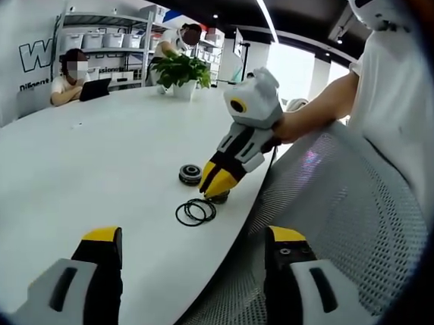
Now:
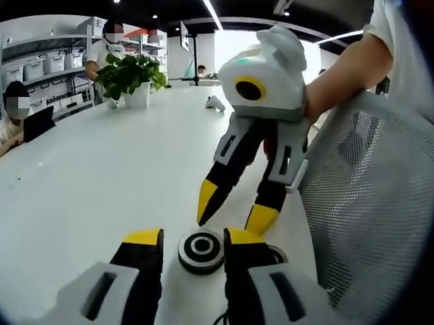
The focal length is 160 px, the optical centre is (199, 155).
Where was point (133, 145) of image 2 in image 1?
[172, 124]
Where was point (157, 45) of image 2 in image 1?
[213, 44]
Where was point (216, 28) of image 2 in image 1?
[272, 40]
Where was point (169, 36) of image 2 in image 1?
[226, 37]
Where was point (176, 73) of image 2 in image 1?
[225, 75]
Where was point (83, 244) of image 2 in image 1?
[129, 161]
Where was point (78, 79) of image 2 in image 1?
[132, 57]
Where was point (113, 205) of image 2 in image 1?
[152, 149]
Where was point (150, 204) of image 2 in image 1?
[174, 154]
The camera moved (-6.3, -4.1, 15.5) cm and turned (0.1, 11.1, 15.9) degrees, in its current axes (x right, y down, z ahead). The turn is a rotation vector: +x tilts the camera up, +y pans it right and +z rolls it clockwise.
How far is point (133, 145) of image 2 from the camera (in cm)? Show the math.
Match in image 1: (172, 124)
Lens distortion: too large to triangulate
Estimated depth: about 35.2 cm
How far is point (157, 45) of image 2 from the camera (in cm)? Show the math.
Match in image 1: (213, 44)
Lens distortion: too large to triangulate
Estimated depth: about 354.1 cm
